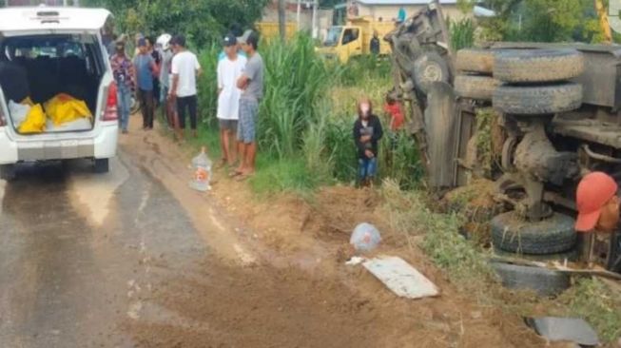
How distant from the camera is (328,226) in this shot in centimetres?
809

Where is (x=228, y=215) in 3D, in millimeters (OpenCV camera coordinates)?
(-856, 433, 8773)

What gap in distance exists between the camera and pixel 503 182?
8.20 meters

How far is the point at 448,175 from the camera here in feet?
32.6

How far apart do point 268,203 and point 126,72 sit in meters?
6.73

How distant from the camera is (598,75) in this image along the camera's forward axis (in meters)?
7.62

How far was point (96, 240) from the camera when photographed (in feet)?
25.8

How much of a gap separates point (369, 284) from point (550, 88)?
92.0 inches

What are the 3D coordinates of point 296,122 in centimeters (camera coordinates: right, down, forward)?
(-18, -67, 1086)

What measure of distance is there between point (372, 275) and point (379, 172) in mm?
4132

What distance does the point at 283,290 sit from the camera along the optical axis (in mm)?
6461

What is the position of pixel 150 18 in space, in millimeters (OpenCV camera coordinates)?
(-3956, -3850, 20766)

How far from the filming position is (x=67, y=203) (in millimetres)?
9336

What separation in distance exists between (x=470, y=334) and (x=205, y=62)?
10.1 meters

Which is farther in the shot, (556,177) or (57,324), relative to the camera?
(556,177)

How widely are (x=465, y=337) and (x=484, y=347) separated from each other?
182 millimetres

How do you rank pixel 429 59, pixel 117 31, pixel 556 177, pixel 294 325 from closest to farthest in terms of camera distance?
1. pixel 294 325
2. pixel 556 177
3. pixel 429 59
4. pixel 117 31

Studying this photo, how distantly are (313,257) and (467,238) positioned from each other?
1840 mm

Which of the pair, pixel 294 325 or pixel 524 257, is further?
pixel 524 257

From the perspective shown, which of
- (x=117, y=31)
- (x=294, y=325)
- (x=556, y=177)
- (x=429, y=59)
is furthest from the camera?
(x=117, y=31)

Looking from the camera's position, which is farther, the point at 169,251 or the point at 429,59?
the point at 429,59

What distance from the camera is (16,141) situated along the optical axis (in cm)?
980

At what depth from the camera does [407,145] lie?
10.6 metres
